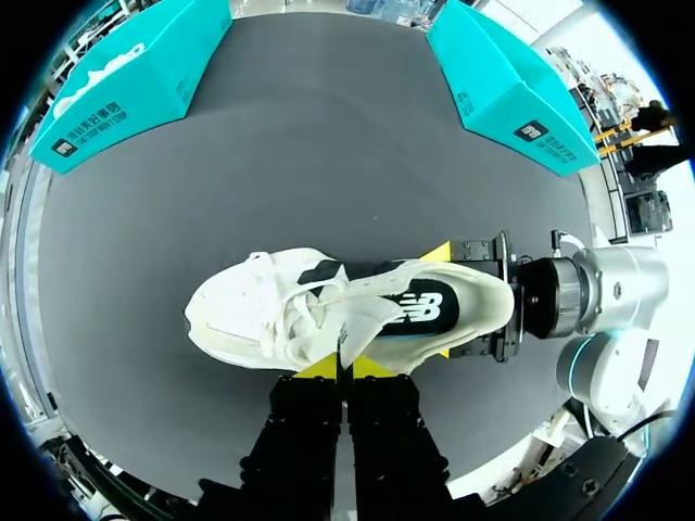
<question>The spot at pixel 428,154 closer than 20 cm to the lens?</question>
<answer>no</answer>
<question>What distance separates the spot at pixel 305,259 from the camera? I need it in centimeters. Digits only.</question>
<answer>20.4</answer>
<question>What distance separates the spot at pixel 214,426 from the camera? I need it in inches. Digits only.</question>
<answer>8.1</answer>
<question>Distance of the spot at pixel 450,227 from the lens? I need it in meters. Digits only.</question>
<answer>0.268</answer>
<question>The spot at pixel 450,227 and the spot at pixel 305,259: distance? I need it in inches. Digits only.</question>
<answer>7.3</answer>
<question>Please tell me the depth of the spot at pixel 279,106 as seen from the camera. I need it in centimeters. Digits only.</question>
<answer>23.2</answer>
